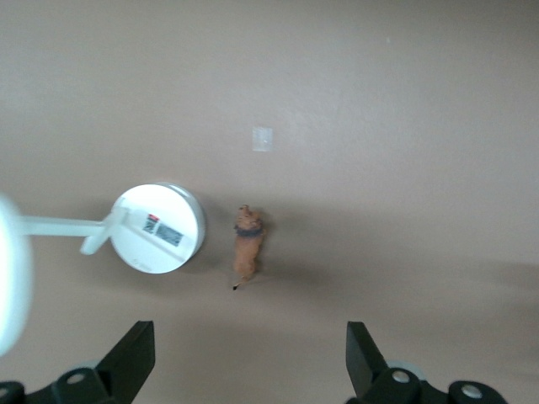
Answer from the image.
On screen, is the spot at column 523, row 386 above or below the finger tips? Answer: In the picture, the spot at column 523, row 386 is below the finger tips.
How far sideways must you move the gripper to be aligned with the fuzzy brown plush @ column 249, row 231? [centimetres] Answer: 1.5 cm to the left, roughly.
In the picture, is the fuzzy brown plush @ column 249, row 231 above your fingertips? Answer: Yes.
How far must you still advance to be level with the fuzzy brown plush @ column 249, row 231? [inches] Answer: Estimated 8.1 in.
